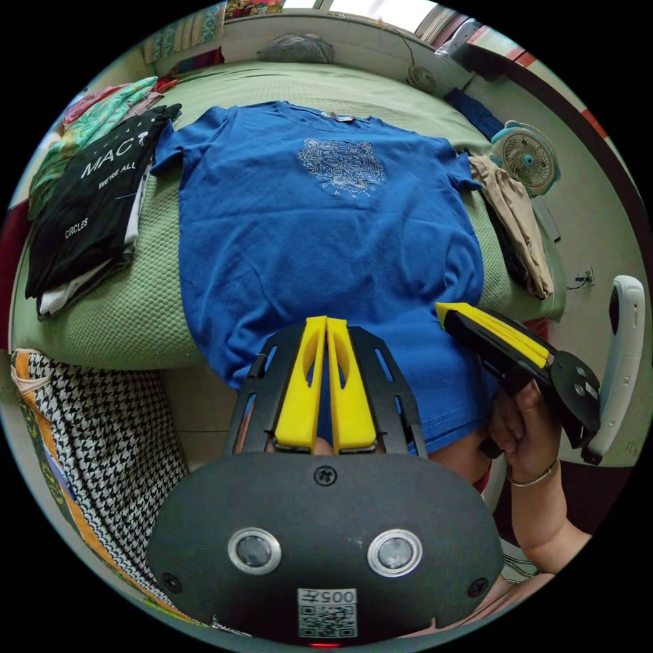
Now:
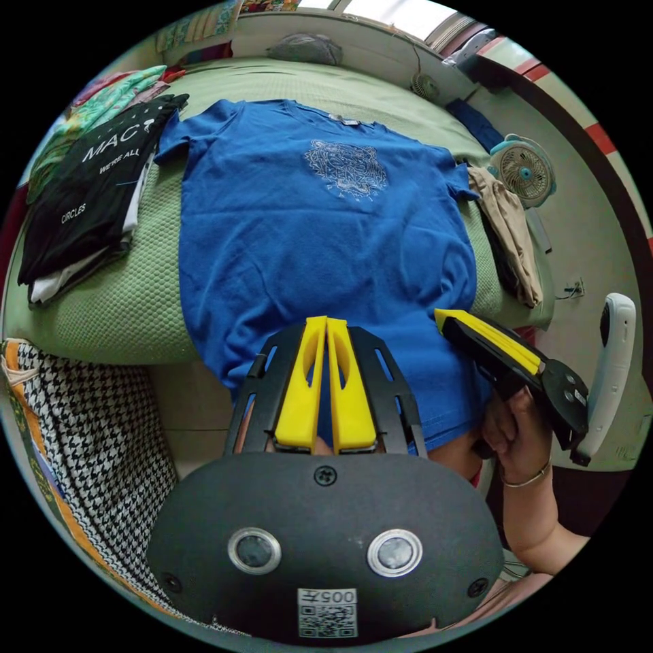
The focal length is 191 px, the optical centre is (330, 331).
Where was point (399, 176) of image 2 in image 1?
[397, 169]
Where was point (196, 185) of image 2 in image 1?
[192, 193]
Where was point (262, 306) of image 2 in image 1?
[261, 309]
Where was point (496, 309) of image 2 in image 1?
[505, 301]
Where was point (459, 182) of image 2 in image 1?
[461, 172]
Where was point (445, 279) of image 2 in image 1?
[450, 273]
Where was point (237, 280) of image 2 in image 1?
[236, 284]
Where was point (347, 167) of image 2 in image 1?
[342, 164]
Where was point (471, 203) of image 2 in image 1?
[474, 193]
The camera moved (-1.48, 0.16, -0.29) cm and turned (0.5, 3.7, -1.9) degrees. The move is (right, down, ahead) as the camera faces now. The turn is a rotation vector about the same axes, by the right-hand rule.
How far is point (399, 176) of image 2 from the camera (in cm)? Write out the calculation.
Same point in image 1: (397, 169)
Lens distortion: too large to triangulate
Depth ≈ 27.5 cm
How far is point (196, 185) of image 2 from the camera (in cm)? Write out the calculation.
Same point in image 1: (192, 193)
Lens distortion: too large to triangulate
Depth ≈ 17.5 cm
